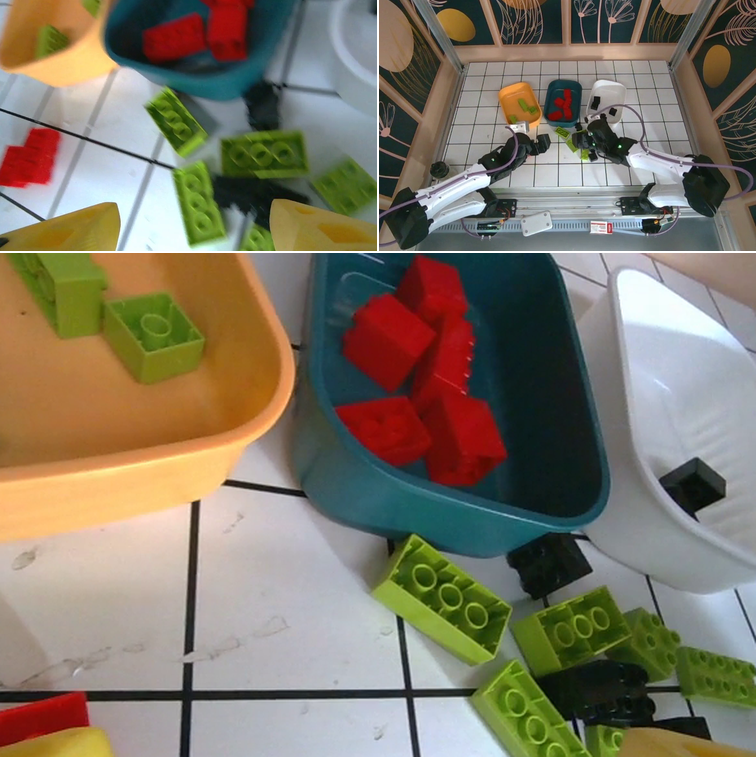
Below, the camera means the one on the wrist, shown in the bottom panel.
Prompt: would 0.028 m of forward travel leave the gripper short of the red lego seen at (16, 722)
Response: yes

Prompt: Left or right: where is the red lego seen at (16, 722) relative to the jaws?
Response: left

